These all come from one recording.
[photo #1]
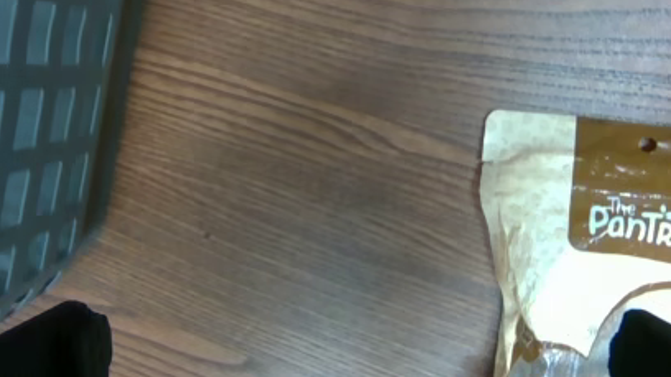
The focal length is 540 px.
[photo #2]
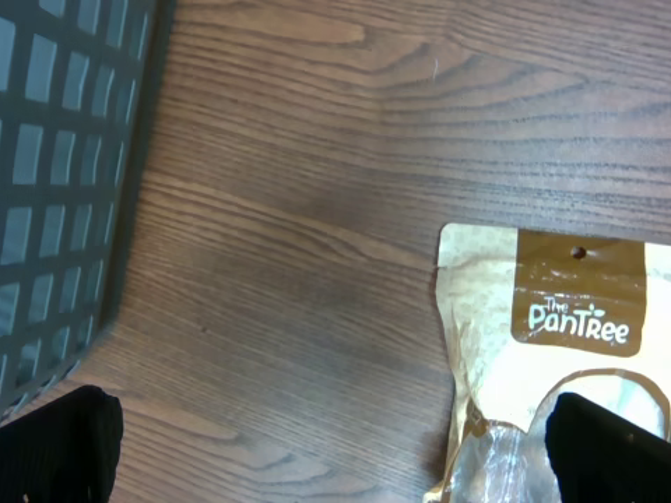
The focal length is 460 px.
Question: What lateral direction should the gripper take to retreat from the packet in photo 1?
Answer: left

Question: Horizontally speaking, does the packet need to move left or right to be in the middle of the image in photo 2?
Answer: left

